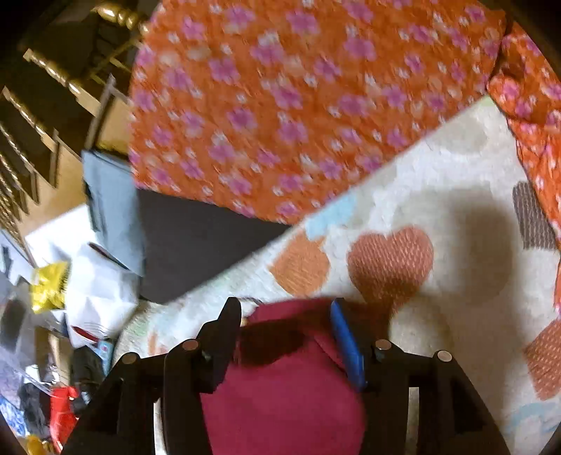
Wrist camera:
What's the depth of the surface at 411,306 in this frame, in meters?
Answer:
About 0.147 m from the camera.
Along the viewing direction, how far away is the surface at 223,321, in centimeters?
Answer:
Around 9.5 cm.
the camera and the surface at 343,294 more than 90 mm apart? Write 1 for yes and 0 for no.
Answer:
1
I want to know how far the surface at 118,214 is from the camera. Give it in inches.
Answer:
Close to 16.6 in.
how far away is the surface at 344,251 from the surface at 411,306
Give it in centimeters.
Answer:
The distance is about 9.9 cm.
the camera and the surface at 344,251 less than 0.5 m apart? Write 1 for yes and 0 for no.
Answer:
1
